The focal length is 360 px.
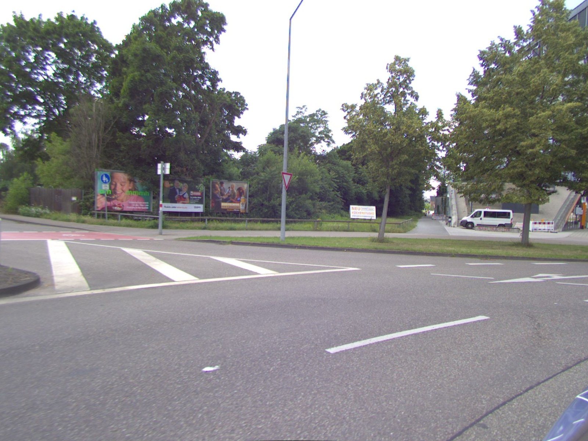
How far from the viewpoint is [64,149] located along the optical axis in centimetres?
2868

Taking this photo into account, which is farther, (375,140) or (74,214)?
(74,214)

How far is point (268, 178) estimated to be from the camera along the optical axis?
31573 millimetres

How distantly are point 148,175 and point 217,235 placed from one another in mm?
11627

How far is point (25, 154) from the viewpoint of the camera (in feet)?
137

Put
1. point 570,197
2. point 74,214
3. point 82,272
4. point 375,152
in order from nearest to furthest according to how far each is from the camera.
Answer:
point 82,272 → point 375,152 → point 74,214 → point 570,197

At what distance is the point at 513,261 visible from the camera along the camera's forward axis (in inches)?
509

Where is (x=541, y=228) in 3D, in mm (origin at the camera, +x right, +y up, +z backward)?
(26735, -805, -39363)

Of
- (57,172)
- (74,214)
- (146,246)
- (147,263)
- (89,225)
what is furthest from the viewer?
(57,172)

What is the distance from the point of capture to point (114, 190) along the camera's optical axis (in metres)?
24.8

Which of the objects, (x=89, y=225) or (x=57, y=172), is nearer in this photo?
(x=89, y=225)

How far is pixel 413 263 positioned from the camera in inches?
439

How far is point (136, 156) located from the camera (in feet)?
82.0

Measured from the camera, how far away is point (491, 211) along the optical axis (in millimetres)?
38517

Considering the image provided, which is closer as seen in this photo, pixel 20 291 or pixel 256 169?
pixel 20 291

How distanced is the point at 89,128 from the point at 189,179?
24.7 ft

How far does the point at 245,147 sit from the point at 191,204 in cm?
1951

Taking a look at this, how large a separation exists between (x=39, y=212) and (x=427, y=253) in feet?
84.0

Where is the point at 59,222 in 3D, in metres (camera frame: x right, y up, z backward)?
(-14.09, -0.10, -21.96)

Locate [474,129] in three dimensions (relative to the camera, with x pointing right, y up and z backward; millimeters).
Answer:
(10157, 4928, -20374)

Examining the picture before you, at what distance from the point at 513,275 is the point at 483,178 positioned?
12.5 meters

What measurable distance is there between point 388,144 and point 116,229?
14.7 m

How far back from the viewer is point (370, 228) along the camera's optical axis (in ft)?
86.3
